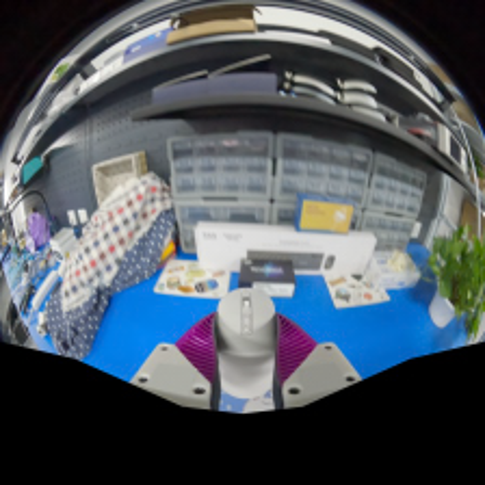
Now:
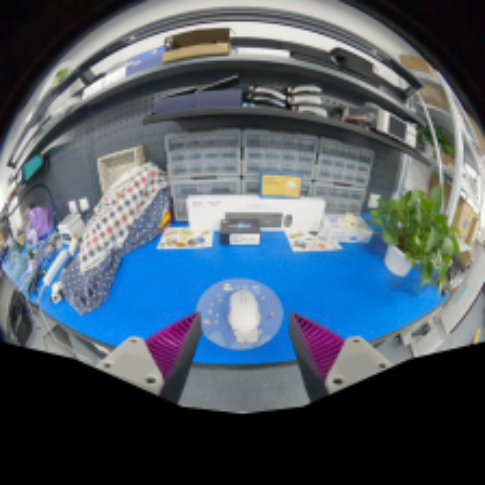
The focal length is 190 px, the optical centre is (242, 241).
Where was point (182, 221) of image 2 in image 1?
[191, 254]
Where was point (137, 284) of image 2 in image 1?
[125, 342]
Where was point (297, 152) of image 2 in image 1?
[347, 170]
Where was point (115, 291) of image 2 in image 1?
[101, 341]
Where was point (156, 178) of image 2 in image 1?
[158, 195]
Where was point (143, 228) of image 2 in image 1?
[138, 263]
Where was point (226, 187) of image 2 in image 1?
[250, 213]
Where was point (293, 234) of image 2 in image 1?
[334, 280]
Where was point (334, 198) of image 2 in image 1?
[382, 230]
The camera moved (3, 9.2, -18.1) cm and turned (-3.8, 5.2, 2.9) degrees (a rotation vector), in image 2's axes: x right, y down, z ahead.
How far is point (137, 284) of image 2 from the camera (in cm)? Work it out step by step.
In image 1: (125, 342)
Lens distortion: too large to triangulate
Estimated depth ~ 48.7 cm
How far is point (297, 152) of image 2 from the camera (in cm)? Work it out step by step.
In image 1: (347, 170)
Lens distortion: too large to triangulate
Estimated depth ~ 60.9 cm
